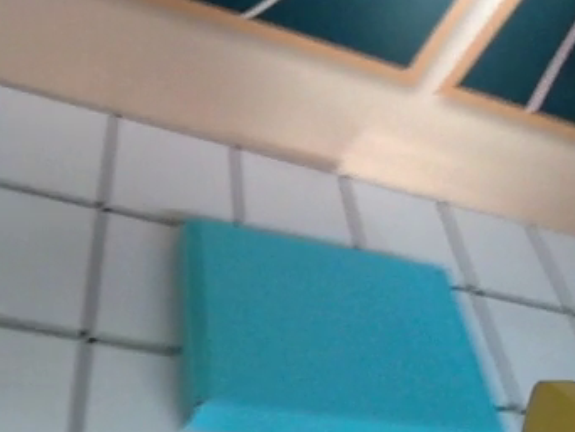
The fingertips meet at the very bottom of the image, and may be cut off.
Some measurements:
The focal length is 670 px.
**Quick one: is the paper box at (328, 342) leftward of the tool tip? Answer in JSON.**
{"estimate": false}

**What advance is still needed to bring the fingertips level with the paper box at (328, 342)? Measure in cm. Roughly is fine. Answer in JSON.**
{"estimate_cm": 24}

